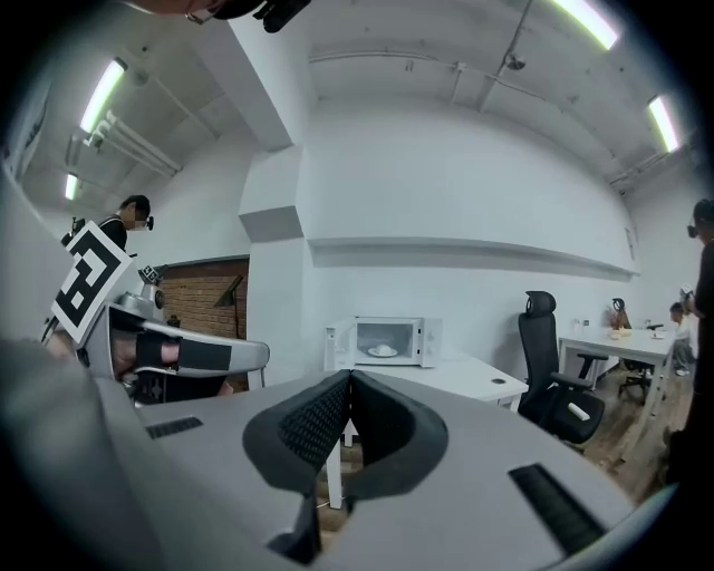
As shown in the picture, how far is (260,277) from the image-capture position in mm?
992

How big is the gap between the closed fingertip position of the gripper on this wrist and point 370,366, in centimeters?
75.5

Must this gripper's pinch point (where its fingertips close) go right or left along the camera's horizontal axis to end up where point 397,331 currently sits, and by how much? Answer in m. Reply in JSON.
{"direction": "right", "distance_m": 0.235}

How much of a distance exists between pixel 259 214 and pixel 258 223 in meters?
0.068

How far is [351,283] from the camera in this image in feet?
3.641

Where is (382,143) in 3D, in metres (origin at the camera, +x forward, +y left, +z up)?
(1.028, -0.198, 1.051)

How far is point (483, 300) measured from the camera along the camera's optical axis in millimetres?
999

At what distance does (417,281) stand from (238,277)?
128.2 cm

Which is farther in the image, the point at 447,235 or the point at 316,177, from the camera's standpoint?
the point at 316,177

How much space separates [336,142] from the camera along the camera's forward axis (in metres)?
1.060

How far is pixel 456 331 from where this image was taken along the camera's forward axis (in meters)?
1.001

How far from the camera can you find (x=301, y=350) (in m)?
0.914

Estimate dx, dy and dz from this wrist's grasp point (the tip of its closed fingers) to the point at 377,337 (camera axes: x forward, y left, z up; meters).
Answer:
(0.773, -0.126, -0.232)

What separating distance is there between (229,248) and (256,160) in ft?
2.246

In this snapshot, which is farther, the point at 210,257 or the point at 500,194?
the point at 210,257

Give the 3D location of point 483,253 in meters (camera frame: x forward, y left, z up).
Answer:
(1.031, -0.920, 0.222)

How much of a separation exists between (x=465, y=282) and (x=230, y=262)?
5.976 feet

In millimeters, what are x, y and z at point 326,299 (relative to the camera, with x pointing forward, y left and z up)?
(1118, 196, -100)

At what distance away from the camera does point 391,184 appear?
985 mm

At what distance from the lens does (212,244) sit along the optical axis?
1.134 meters

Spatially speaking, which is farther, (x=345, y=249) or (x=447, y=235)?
(x=345, y=249)

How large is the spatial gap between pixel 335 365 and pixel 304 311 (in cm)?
56.5

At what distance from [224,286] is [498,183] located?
7.597 ft

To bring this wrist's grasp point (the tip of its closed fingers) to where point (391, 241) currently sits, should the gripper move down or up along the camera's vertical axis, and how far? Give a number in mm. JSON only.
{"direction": "up", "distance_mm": 325}

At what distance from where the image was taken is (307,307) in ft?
3.317
